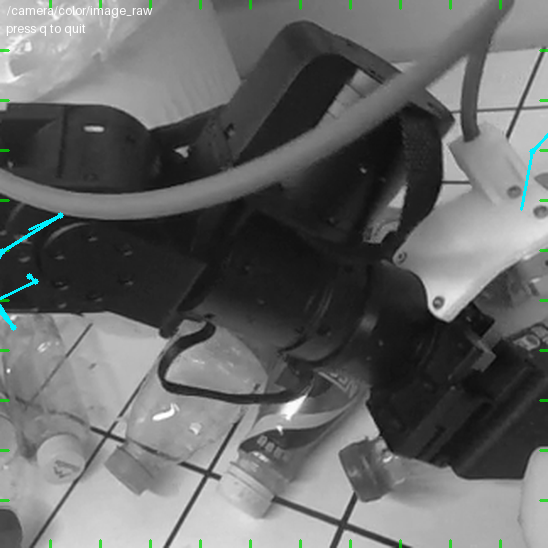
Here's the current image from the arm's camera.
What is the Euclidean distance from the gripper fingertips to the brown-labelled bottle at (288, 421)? 325 millimeters
